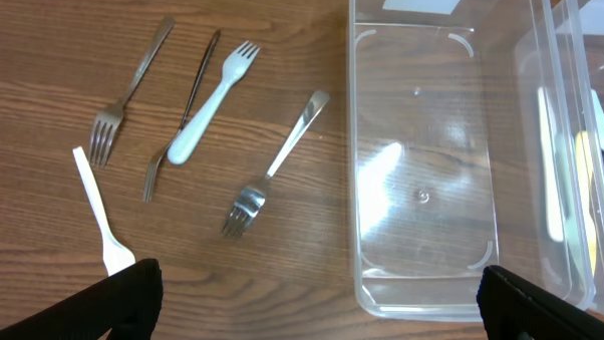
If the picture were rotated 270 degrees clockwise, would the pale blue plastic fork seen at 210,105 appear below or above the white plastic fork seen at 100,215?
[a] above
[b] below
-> [a] above
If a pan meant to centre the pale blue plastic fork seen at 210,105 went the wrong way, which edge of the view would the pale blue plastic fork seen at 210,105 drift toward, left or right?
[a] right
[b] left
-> [b] left
